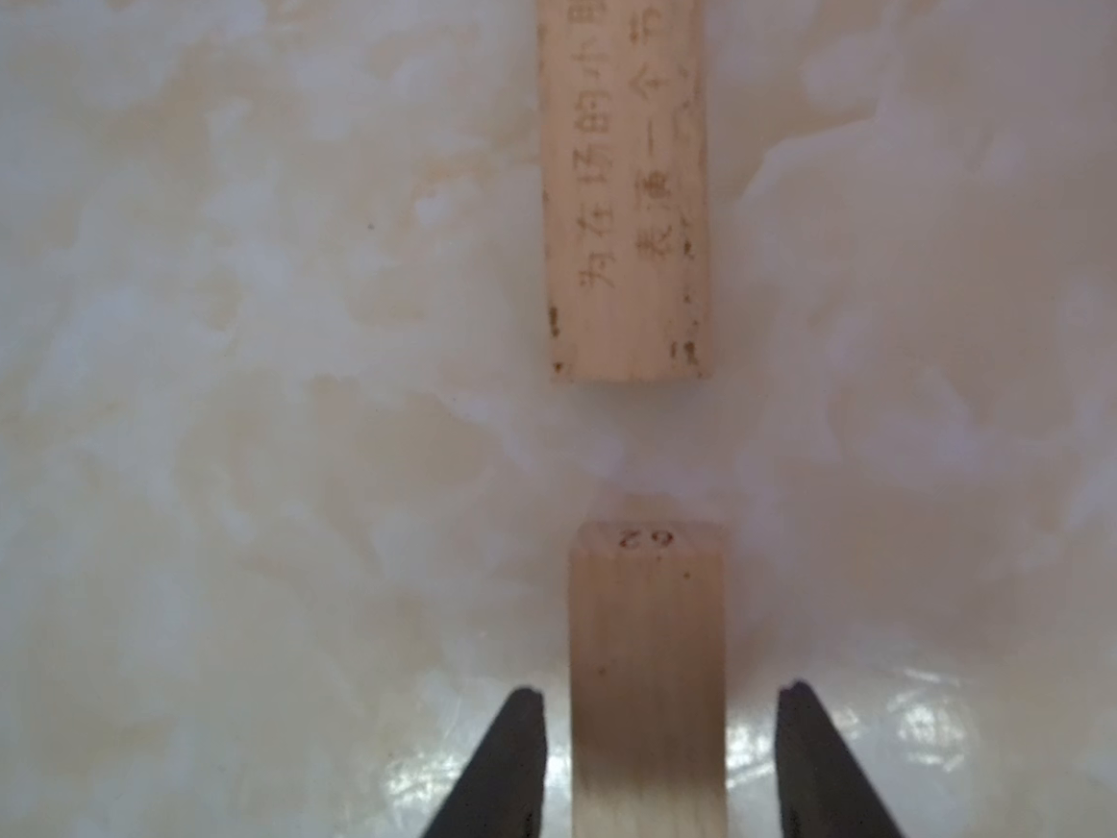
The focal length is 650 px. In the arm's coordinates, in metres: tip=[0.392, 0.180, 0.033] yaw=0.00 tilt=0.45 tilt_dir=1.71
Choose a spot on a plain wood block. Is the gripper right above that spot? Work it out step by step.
Plain wood block: pixel (648, 609)
Where the gripper would land: (653, 718)
Error right in the image ≈ 0.000 m
Error up in the image ≈ 0.016 m
Image right, in the arm's axes = (cos(yaw), sin(yaw)) = (cos(0.00), sin(0.00)) = (1.000, 0.000)
Image up, in the arm's axes = (-sin(yaw), cos(yaw)) = (0.000, 1.000)
Move = error right * image right + error up * image up = 0.000 * (1.000, 0.000) + 0.016 * (0.000, 1.000) = (0.000, 0.016) m
New position = tip + move = (0.392, 0.180) + (0.000, 0.016) = (0.392, 0.196) m
Length of the move = sqrt(0.000^2 + 0.016^2) = 0.016 m
Lined up (within 0.02 m)? 0.016 < 0.02, so yes
